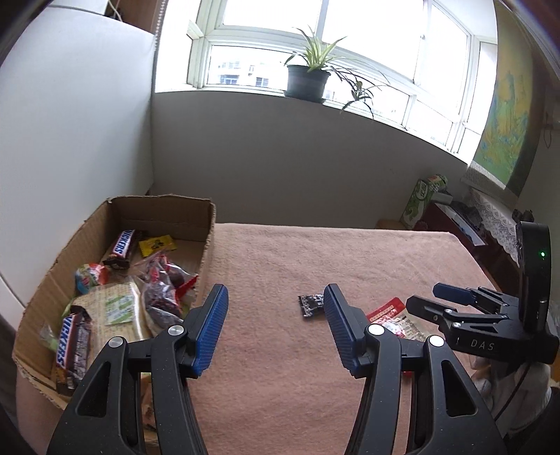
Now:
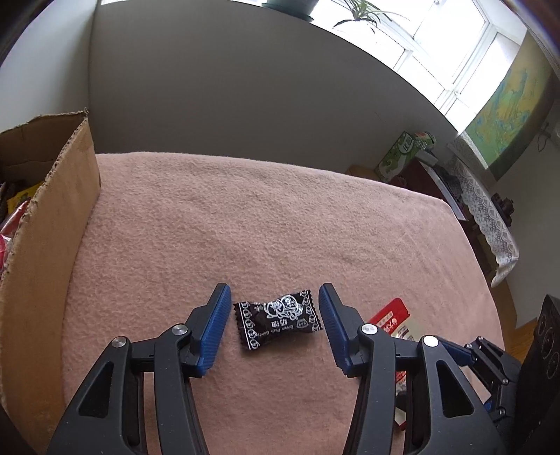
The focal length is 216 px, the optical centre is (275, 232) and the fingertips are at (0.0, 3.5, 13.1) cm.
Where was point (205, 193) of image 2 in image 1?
[277, 246]
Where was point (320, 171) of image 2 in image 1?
[345, 229]
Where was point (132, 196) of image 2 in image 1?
[235, 248]
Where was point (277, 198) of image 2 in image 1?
[316, 247]
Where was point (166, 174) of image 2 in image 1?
[252, 236]
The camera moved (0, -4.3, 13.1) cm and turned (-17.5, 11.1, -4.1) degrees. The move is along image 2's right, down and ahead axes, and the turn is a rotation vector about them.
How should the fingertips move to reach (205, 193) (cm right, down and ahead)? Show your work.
Same point in image 1: (277, 246)
Lens distortion: too large to triangulate
Estimated depth ≈ 15.7 cm
Right of the camera ≈ -5.4 cm
Down from the camera ≈ -3.0 cm
From the fingertips = (right, down, depth) − fingertips = (-5.4, -3.0, 15.7) − (0.0, 3.5, 13.1) = (-5.4, -6.5, 2.6) cm
Between the fingers? no
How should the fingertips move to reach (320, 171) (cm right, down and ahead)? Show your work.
Same point in image 1: (345, 229)
Lens distortion: too large to triangulate
Estimated depth ≈ 22.9 cm
Right of the camera ≈ 5.0 cm
Down from the camera ≈ -6.7 cm
From the fingertips = (right, down, depth) − fingertips = (5.0, -6.7, 22.9) − (0.0, 3.5, 13.1) = (5.0, -10.2, 9.8) cm
Between the fingers? no
